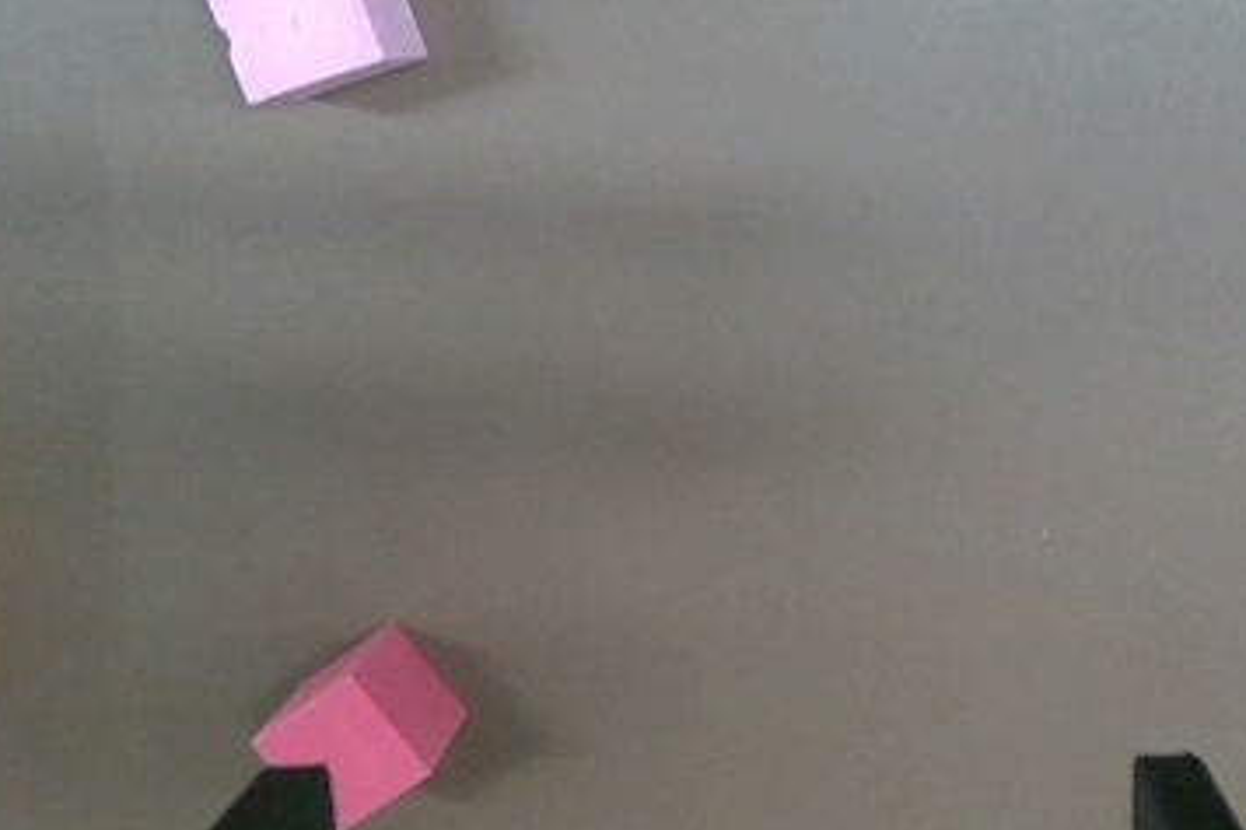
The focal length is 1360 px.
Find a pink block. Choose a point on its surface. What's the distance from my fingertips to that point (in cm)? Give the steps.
Where the fingertips would meet: pixel (738, 775), depth ≈ 16.4 cm
Pink block: pixel (372, 716), depth ≈ 60.6 cm
Forward = object depth − fingertip depth = 60.6 − 16.4 = 44.2 cm
Right of the fingertips ≈ -19.3 cm
Down from the fingertips ≈ 13.5 cm
Total distance = √(forward² + right² + down²) = √(44.2² + (-19.3)² + 13.5²) = 50.1 cm
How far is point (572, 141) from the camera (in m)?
0.61
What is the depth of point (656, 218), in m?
0.62
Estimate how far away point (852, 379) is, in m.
0.63
